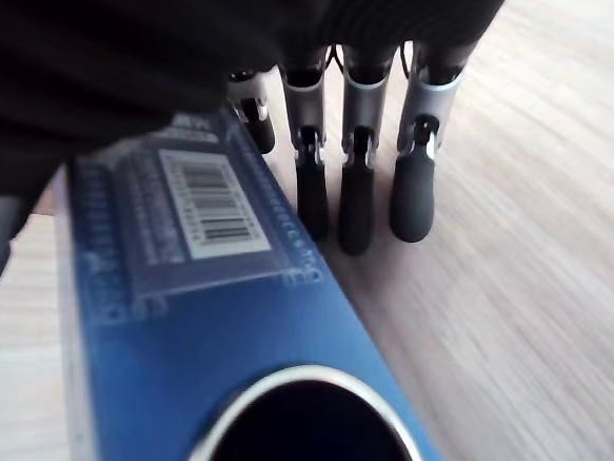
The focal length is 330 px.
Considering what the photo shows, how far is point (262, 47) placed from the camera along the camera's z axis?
0.074 meters

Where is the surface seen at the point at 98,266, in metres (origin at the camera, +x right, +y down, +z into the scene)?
(-0.057, 0.010, 0.088)

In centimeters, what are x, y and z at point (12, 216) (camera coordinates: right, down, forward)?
(-9.3, -0.4, 10.0)

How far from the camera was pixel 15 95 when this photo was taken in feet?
0.241

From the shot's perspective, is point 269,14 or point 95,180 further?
point 95,180

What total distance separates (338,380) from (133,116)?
9.0 cm

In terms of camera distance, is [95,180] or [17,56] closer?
[17,56]

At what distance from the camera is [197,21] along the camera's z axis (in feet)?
0.242

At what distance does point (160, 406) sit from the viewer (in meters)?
0.072

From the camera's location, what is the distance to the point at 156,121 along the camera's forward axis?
9.4cm

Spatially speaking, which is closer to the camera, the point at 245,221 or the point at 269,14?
the point at 269,14

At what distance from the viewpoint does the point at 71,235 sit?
91 millimetres

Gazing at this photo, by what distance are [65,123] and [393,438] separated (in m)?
0.113

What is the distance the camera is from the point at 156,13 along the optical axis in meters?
0.071

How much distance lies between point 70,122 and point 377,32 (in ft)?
0.258

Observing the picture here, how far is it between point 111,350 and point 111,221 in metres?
0.041

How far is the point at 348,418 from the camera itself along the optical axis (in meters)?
0.084

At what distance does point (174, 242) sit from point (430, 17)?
0.292 feet

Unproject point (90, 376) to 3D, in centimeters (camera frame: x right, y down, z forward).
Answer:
(-4.8, 3.2, 7.0)

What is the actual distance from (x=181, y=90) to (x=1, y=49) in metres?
0.037

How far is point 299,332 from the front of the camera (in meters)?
0.094
